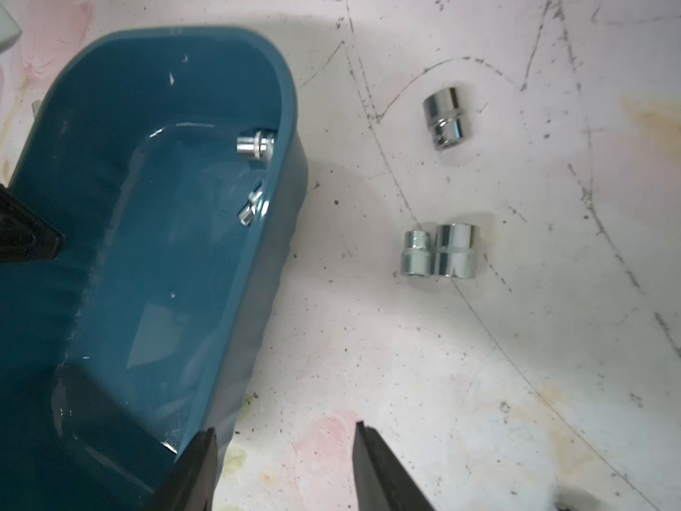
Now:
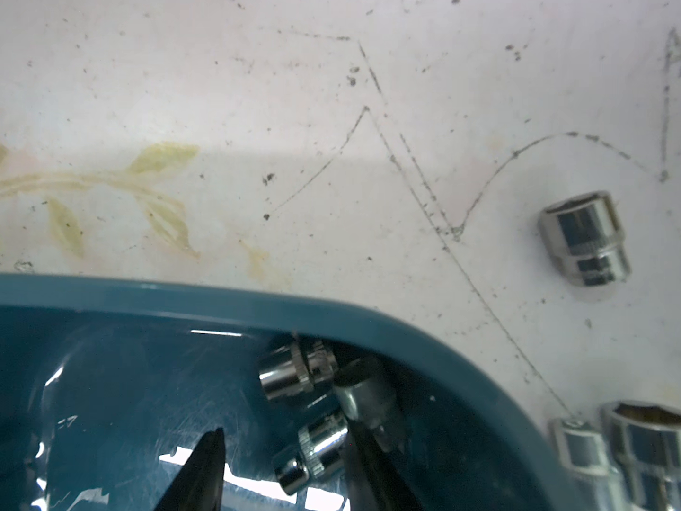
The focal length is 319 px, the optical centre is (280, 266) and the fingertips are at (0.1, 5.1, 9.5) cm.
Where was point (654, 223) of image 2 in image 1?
[509, 119]
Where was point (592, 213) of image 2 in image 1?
[440, 98]
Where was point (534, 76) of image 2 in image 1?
[449, 20]
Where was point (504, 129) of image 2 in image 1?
[422, 54]
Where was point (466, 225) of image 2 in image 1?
[385, 114]
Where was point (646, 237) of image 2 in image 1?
[502, 128]
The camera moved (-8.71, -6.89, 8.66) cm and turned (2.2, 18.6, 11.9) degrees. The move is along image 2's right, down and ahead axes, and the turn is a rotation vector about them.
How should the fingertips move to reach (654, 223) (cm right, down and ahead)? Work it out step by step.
In image 1: (509, 119)
Lens distortion: small
With the camera's turn undone = (509, 119) rotated by (-2.2, -18.6, -11.9) degrees = (349, 125)
Parallax in x = 349 - 654 = -305 px
Pixels from centre = 349 - 280 = 69 px
Depth = (focal length × move right - pixels from centre × move ahead) / parallax = (319 × (-8.71) - 69 × 8.66) / (-305) = (-2778.49 - 597.54) / (-305) = -3376.03 / (-305) = 11.1 cm
Right of the camera = (x - centre x) × depth / focal length = (654 - 280) × 11.1 / 319 = 13.0 cm
Down from the camera = (y - centre y) × depth / focal length = (223 - 266) × 11.1 / 319 = -1.5 cm
From the fingertips = (right, down, depth) - fingertips = (13.0, -1.5, 11.1) - (0.1, 5.1, 9.5) = (12.9, -6.6, 1.6) cm
Between the fingers? no
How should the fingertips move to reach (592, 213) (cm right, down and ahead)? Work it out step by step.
In image 1: (440, 98)
Lens distortion: small
With the camera's turn undone = (440, 98) rotated by (-2.2, -18.6, -11.9) degrees = (292, 110)
Parallax in x = 292 - 592 = -300 px
Pixels from centre = 292 - 280 = 12 px
Depth = (focal length × move right - pixels from centre × move ahead) / parallax = (319 × (-8.71) - 12 × 8.66) / (-300) = (-2778.49 - 103.92) / (-300) = -2882.41 / (-300) = 9.6 cm
Right of the camera = (x - centre x) × depth / focal length = (592 - 280) × 9.6 / 319 = 9.4 cm
Down from the camera = (y - centre y) × depth / focal length = (213 - 266) × 9.6 / 319 = -1.6 cm
From the fingertips = (right, down, depth) - fingertips = (9.4, -1.6, 9.6) - (0.1, 5.1, 9.5) = (9.3, -6.7, 0.1) cm
Between the fingers? no
